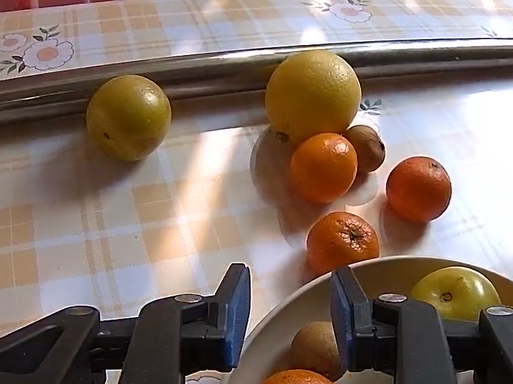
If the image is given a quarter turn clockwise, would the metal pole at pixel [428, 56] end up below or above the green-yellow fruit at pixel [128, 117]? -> below
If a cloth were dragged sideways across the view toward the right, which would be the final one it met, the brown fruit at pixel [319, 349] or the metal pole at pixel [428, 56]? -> the metal pole
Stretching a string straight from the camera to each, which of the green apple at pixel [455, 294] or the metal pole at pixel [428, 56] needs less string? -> the green apple
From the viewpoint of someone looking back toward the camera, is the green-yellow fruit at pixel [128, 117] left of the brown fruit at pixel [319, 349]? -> no
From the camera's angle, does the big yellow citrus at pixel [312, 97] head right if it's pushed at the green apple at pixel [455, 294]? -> yes
